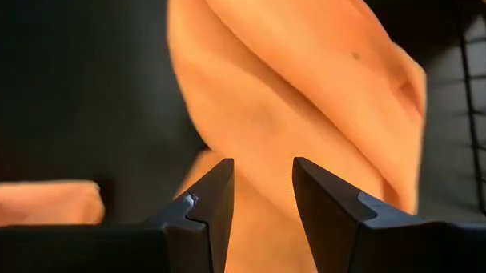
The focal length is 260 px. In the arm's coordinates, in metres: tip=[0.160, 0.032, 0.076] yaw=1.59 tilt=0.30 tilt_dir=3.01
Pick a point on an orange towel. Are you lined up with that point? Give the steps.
Orange towel: pixel (303, 86)
Spot straight below the gripper: (258, 152)
Offset right in the image ~ 0.029 m
Offset up in the image ~ 0.041 m
Image right, in the arm's axes = (cos(yaw), sin(yaw)) = (cos(1.59), sin(1.59)) = (-0.019, 1.000)
Image up, in the arm's axes = (-sin(yaw), cos(yaw)) = (-1.000, -0.019)
Move = offset right * image right + offset up * image up = 0.029 * (-0.019, 1.000) + 0.041 * (-1.000, -0.019) = (-0.042, 0.028) m
Goal = tip + move = (0.160, 0.032) + (-0.042, 0.028) = (0.118, 0.060) m
Distance to move = sqrt((-0.042)**2 + 0.028**2) = 0.050 m
Lined up (within 0.02 m)? 0.050 >= 0.02, so no
